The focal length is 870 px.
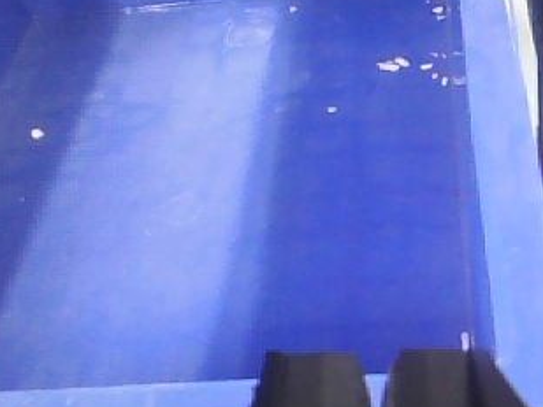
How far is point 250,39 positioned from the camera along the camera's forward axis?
0.599 meters

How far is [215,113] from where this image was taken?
21.62 inches

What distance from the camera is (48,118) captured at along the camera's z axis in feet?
1.890

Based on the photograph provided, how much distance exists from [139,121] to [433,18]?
0.675 feet

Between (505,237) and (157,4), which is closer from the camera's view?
(505,237)

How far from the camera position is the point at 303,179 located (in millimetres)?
491

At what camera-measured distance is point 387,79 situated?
0.540m

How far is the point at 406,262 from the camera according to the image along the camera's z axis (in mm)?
435

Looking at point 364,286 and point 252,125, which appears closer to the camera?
point 364,286

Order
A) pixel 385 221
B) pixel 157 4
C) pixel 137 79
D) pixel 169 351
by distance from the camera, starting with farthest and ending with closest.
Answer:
pixel 157 4 → pixel 137 79 → pixel 385 221 → pixel 169 351

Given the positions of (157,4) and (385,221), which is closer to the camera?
(385,221)

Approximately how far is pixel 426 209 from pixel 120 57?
263mm

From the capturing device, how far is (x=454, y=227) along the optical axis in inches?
17.50

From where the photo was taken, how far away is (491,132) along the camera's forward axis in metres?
0.245

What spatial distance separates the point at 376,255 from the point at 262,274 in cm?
5.9

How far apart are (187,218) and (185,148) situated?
0.060 metres

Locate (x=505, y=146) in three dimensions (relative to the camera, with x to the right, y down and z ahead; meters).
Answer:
(0.066, -0.016, 0.239)

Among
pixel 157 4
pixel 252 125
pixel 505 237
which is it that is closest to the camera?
pixel 505 237

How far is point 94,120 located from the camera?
22.30 inches

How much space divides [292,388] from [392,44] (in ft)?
1.605

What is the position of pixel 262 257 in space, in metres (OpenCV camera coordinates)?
(-0.004, 0.028, 0.456)

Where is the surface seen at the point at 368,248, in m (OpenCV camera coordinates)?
(0.050, 0.023, 0.446)

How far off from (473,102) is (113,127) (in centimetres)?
34.2
